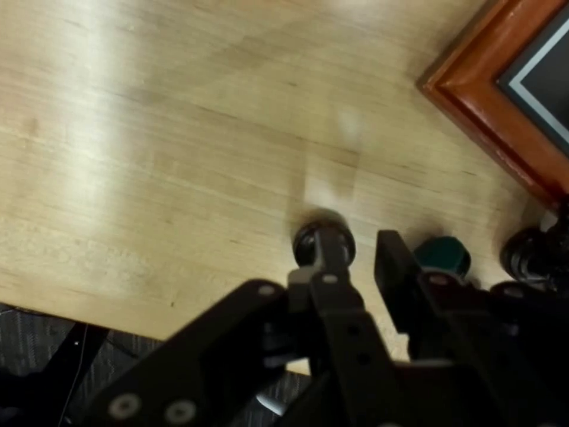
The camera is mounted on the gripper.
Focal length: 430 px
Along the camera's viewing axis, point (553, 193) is 20 cm out.
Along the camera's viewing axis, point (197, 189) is 21 cm out.
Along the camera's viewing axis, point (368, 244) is 22 cm out.
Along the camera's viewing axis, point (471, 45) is 18 cm out.
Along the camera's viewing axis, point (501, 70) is 18 cm out.
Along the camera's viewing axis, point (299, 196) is 21 cm out.
